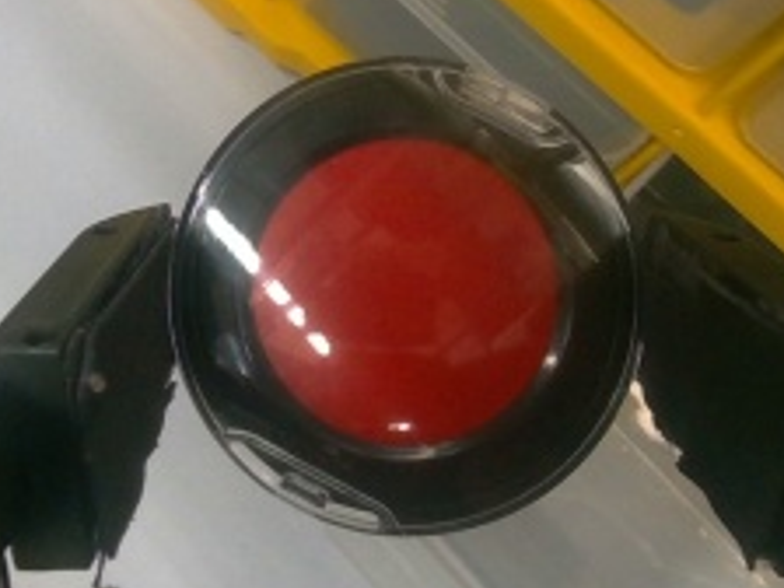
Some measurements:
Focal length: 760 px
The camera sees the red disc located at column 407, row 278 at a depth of 8 cm.
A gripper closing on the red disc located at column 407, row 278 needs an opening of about 3 cm.
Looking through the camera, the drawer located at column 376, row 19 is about 23 cm away.
